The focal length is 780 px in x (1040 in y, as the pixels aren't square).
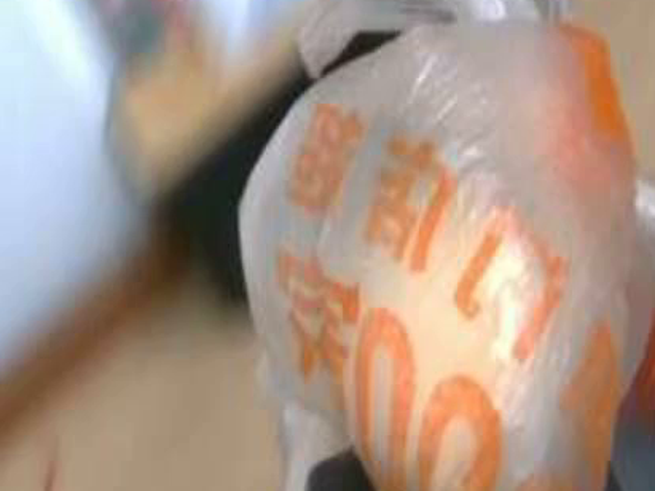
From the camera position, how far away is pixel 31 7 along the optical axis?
1.220 ft

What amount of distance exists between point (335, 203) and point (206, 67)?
30.8 cm

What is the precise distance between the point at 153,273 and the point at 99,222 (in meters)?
0.08

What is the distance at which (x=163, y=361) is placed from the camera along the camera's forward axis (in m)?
0.44

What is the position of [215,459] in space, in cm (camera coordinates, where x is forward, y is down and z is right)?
(37.9, 7.9, -5.4)

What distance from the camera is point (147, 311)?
1.555ft

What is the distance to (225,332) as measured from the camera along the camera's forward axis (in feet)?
1.42

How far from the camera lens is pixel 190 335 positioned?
444 millimetres

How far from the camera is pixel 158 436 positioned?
409 millimetres

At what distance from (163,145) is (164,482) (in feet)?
0.41

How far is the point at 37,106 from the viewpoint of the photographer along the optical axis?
0.38 m

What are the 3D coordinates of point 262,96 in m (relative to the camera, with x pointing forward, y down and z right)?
(0.390, -0.053, -0.031)

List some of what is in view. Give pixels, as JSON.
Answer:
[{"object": "small knotted bag", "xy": [461, 340]}]

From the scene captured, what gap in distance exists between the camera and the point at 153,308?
1.550 feet
